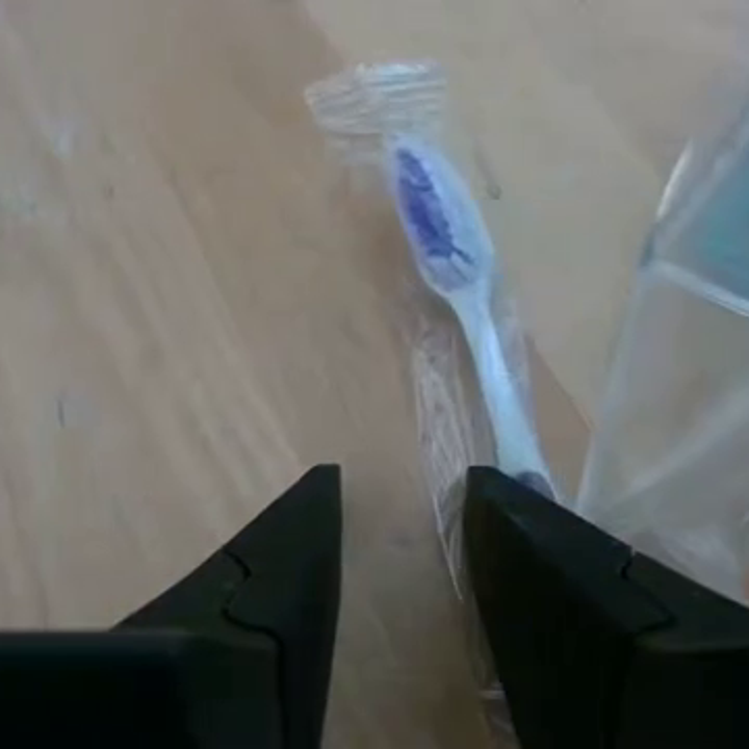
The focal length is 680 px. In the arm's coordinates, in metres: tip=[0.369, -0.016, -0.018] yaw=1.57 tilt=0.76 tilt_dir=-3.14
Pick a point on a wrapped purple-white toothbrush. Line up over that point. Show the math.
Wrapped purple-white toothbrush: at (469, 313)
Where the gripper would land: (400, 492)
Gap right in the picture ≈ 0.011 m
Gap up in the picture ≈ 0.027 m
Picture right, in the arm's axes = (cos(yaw), sin(yaw)) = (cos(1.57), sin(1.57)) = (0.001, 1.000)
Picture up, in the arm's axes = (-sin(yaw), cos(yaw)) = (-1.000, 0.001)
Move = gap right × picture right + gap up × picture up = 0.011 × (0.001, 1.000) + 0.027 × (-1.000, 0.001) = (-0.027, 0.011) m
Target = tip + move = (0.369, -0.016) + (-0.027, 0.011) = (0.342, -0.005) m
Length of the move = √((-0.027)² + 0.011²) = 0.029 m
Lined up to begin with (within 0.02 m)? 0.029 ≥ 0.02, so no
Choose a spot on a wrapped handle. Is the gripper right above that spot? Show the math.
Wrapped handle: at (512, 462)
Where the gripper would land: (400, 492)
Gap right in the picture ≈ 0.017 m
Gap up in the picture ≈ 0.003 m
Picture right, in the arm's axes = (cos(yaw), sin(yaw)) = (cos(1.57), sin(1.57)) = (0.001, 1.000)
Picture up, in the arm's axes = (-sin(yaw), cos(yaw)) = (-1.000, 0.001)
Move = gap right × picture right + gap up × picture up = 0.017 × (0.001, 1.000) + 0.003 × (-1.000, 0.001) = (-0.003, 0.017) m
Target = tip + move = (0.369, -0.016) + (-0.003, 0.017) = (0.366, 0.001) m
Length of the move = √((-0.003)² + 0.017²) = 0.017 m
Lined up (within 0.02 m)? 0.017 < 0.02, so yes
